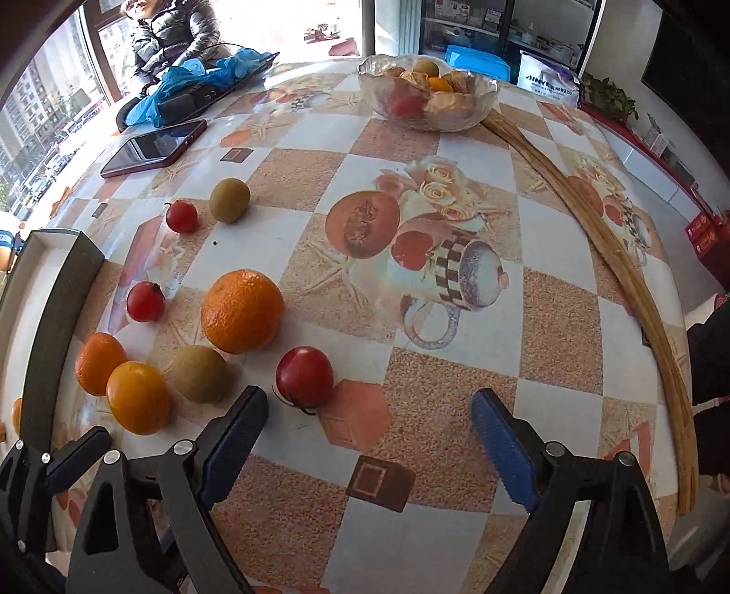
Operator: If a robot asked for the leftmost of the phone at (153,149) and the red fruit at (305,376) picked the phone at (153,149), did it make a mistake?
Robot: No
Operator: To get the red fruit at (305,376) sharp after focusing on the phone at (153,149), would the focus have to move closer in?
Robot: Yes
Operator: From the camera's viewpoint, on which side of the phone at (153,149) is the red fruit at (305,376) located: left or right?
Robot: Right
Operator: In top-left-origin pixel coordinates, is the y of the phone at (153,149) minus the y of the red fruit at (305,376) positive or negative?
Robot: Negative
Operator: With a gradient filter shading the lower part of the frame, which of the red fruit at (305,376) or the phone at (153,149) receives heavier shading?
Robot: The red fruit
